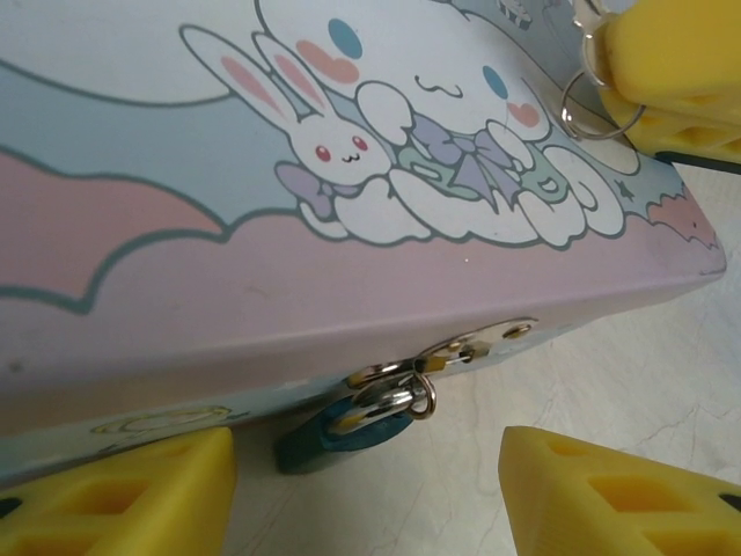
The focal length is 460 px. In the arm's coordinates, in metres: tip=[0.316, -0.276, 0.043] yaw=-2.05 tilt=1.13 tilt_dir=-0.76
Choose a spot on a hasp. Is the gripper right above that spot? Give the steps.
Hasp: at (488, 342)
Where the gripper would land: (348, 459)
Error right in the picture ≈ 0.012 m
Error up in the picture ≈ 0.016 m
Picture right, in the arm's axes = (cos(yaw), sin(yaw)) = (cos(-2.05), sin(-2.05)) = (-0.461, -0.887)
Picture up, in the arm's axes = (-sin(yaw), cos(yaw)) = (0.887, -0.461)
Move = error right * picture right + error up * picture up = 0.012 * (-0.461, -0.887) + 0.016 * (0.887, -0.461) = (0.009, -0.018) m
Goal = tip + move = (0.316, -0.276) + (0.009, -0.018) = (0.325, -0.294) m
Length of the move = sqrt(0.009^2 + (-0.018)^2) = 0.02012 m
Lined up (within 0.02 m)? 0.02012 >= 0.02, so no
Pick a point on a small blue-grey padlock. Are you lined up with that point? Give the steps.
Small blue-grey padlock: at (338, 431)
Where the gripper would land: (348, 459)
Error right in the picture ≈ -0.005 m
Error up in the picture ≈ 0.004 m
Picture right, in the arm's axes = (cos(yaw), sin(yaw)) = (cos(-2.05), sin(-2.05)) = (-0.461, -0.887)
Picture up, in the arm's axes = (-sin(yaw), cos(yaw)) = (0.887, -0.461)
Move = error right * picture right + error up * picture up = -0.005 * (-0.461, -0.887) + 0.004 * (0.887, -0.461) = (0.006, 0.003) m
Goal = tip + move = (0.316, -0.276) + (0.006, 0.003) = (0.322, -0.273) m
Length of the move = sqrt(0.006^2 + 0.003^2) = 0.007 m
Lined up (within 0.02 m)? 0.007 < 0.02, so yes
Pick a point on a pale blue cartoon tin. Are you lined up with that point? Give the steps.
Pale blue cartoon tin: at (232, 232)
Where the gripper would land: (348, 459)
Error right in the picture ≈ -0.042 m
Error up in the picture ≈ 0.011 m
Picture right, in the arm's axes = (cos(yaw), sin(yaw)) = (cos(-2.05), sin(-2.05)) = (-0.461, -0.887)
Picture up, in the arm's axes = (-sin(yaw), cos(yaw)) = (0.887, -0.461)
Move = error right * picture right + error up * picture up = -0.042 * (-0.461, -0.887) + 0.011 * (0.887, -0.461) = (0.029, 0.032) m
Goal = tip + move = (0.316, -0.276) + (0.029, 0.032) = (0.345, -0.244) m
Length of the move = sqrt(0.029^2 + 0.032^2) = 0.043 m
Lined up (within 0.02 m)? 0.043 >= 0.02, so no
